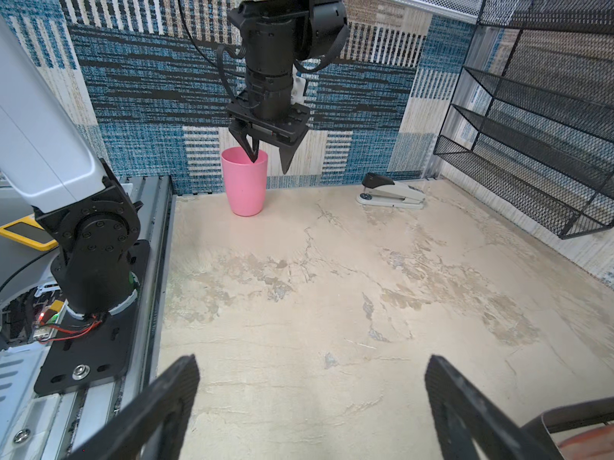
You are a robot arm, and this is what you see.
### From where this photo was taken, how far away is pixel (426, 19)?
around 56cm

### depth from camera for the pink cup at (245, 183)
around 45cm

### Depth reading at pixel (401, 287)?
around 40cm

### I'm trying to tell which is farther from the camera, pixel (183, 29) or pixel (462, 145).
pixel (462, 145)

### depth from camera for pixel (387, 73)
around 60cm

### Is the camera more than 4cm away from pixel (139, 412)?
yep

